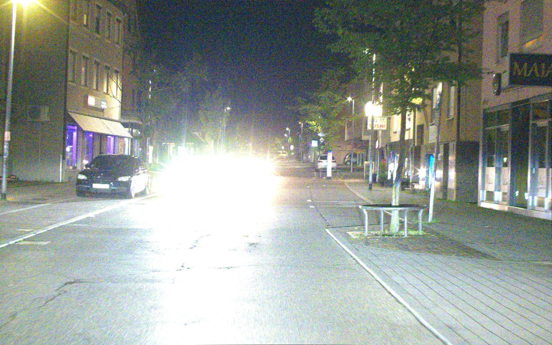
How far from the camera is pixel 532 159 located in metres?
27.1

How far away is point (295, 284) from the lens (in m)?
12.4

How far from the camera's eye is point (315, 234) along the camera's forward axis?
2027cm

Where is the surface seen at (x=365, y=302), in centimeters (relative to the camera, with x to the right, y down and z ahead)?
(99, 145, 1072)

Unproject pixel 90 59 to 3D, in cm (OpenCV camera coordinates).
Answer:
(-870, -513, 4652)

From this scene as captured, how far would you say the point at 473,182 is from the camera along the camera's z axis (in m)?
33.0

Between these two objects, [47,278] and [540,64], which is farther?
[540,64]

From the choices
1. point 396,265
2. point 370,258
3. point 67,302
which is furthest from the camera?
point 370,258

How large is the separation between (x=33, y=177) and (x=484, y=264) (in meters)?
32.9

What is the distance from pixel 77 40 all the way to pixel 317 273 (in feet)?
108

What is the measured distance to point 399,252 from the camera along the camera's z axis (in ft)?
52.9

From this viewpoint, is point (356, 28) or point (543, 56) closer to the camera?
point (356, 28)

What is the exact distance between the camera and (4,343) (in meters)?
8.08

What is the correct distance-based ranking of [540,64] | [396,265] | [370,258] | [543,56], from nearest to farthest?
1. [396,265]
2. [370,258]
3. [540,64]
4. [543,56]

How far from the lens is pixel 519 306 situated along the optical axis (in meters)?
10.3

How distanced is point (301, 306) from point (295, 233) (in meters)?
9.86

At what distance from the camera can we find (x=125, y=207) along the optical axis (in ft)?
91.6

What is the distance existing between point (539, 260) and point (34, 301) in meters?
7.63

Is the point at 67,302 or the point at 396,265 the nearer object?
the point at 67,302

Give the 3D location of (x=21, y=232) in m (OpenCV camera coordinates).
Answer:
(-4.82, 1.21, 18.78)

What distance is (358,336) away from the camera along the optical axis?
8786 mm

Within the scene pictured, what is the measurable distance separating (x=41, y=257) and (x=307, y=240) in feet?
18.7

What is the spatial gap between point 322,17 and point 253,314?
9.98 m
